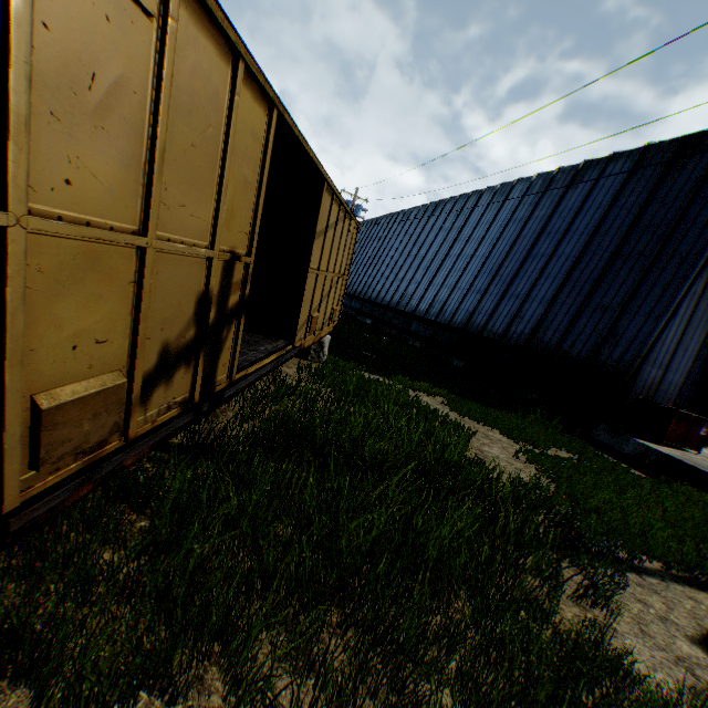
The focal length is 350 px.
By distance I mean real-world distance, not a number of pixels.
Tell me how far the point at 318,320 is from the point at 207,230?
17.6 feet

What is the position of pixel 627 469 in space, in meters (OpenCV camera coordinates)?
(7.18, 3.03, 9.28)

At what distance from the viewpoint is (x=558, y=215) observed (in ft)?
55.8

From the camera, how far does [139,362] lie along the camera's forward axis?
2576mm

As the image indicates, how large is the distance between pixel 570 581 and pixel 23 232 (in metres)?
5.34

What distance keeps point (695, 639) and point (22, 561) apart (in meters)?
5.77

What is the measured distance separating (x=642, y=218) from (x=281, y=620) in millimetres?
17182

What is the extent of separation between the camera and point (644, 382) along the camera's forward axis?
12109mm

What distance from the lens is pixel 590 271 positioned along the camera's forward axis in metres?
14.1

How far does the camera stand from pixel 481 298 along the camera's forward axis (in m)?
19.0

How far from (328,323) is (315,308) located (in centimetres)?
206

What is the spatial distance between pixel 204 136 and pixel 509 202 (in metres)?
22.0

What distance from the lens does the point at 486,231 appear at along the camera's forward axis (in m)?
21.3

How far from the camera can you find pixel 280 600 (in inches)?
89.4

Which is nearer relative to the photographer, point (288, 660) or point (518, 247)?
point (288, 660)

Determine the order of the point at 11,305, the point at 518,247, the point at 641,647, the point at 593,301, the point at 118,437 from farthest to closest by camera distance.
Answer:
the point at 518,247
the point at 593,301
the point at 641,647
the point at 118,437
the point at 11,305

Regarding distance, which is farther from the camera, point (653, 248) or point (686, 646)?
point (653, 248)

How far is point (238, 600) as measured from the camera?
2156mm

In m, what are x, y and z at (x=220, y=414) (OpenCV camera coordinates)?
(-1.94, 0.88, 5.15)

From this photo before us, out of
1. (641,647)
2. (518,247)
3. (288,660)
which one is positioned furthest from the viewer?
(518,247)

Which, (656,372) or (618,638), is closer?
(618,638)

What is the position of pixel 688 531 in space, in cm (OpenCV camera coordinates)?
(551, 292, 583)

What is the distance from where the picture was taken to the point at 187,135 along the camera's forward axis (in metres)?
2.56
